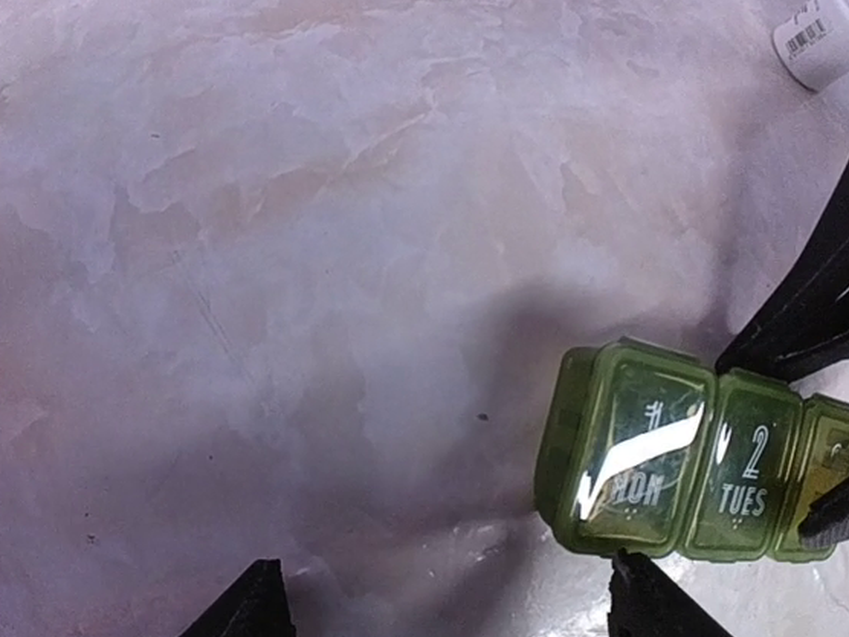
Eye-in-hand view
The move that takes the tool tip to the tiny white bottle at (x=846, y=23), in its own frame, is 14.9 cm to the right, 12.4 cm up and 11.0 cm forward.
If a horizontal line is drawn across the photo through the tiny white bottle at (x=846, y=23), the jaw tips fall below it.
